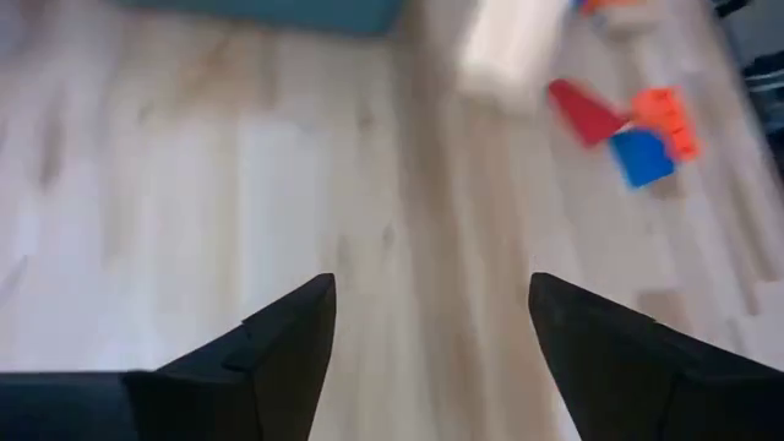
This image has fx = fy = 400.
[INFO] finger alignment to the red block at x=592, y=118: 5 in right / 1 in up
[INFO] distance from camera to the red block at x=592, y=118: 12 in
